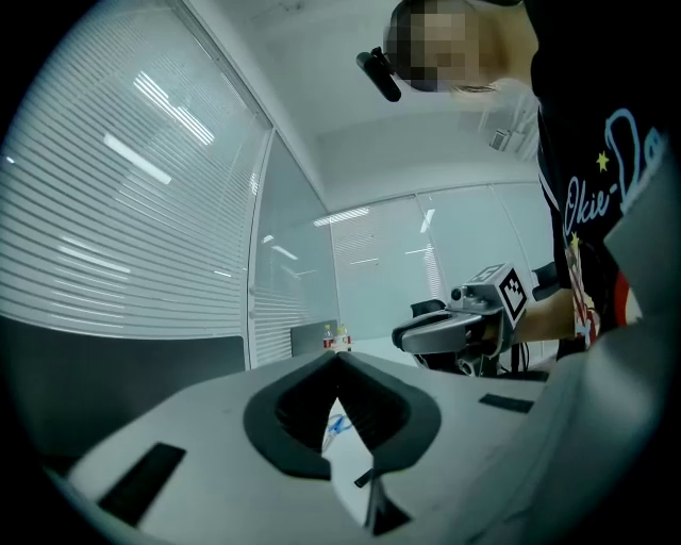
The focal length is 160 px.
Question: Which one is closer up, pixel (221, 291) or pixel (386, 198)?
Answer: pixel (221, 291)

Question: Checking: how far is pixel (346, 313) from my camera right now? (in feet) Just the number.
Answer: 5.6

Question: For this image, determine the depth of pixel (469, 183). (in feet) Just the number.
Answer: 5.3

